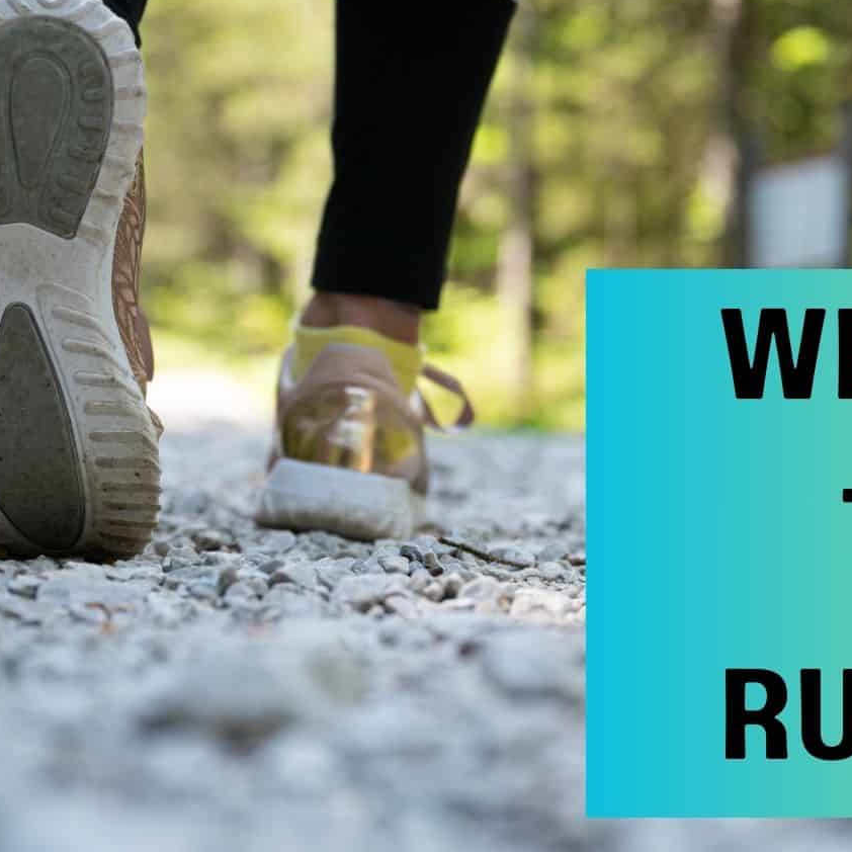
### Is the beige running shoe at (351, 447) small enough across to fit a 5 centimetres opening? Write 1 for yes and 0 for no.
0

